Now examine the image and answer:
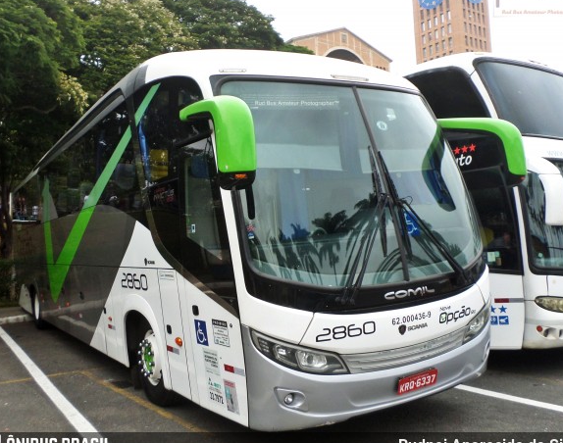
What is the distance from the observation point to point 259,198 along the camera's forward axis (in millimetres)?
4111

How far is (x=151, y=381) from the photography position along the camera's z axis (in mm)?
5644

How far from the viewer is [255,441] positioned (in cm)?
454

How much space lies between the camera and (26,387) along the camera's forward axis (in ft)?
22.1

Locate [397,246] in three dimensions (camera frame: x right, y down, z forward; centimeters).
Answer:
(86, 18, 420)

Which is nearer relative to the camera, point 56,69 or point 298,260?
point 298,260

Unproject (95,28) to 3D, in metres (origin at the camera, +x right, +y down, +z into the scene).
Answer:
(-5.99, -6.21, 18.26)

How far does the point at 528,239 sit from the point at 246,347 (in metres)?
3.72

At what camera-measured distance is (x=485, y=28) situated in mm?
66767

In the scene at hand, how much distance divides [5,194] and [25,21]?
7.38m

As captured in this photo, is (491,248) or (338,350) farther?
(491,248)

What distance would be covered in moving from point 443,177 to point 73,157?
17.9 ft

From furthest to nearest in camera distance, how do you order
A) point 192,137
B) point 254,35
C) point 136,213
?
point 254,35, point 136,213, point 192,137

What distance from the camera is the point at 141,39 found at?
19220mm

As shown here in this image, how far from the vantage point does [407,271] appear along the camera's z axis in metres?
4.18

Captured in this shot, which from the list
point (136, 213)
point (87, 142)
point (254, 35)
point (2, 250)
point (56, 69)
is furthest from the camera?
point (254, 35)

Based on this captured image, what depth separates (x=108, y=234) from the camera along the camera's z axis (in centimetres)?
654

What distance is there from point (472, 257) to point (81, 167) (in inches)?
207

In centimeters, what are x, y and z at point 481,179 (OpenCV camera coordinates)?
(228, -48, 653)

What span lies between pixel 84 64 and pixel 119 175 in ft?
39.5

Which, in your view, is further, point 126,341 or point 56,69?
point 56,69

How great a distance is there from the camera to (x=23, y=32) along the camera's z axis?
9.95 m

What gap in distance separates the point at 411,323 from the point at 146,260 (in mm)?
2625
